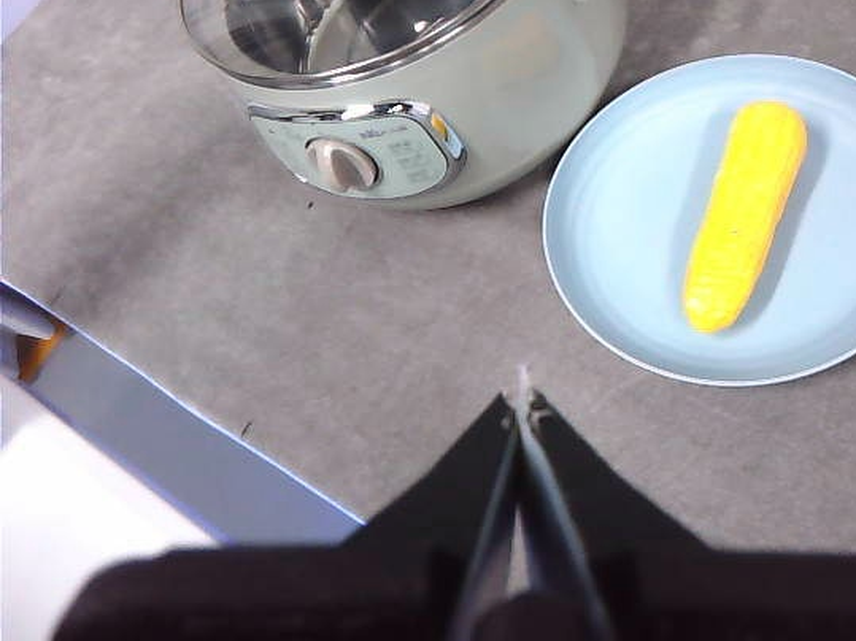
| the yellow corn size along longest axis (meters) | 0.128 |
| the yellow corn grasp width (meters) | 0.035 |
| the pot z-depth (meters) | 0.333 |
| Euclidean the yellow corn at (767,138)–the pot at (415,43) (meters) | 0.183 |
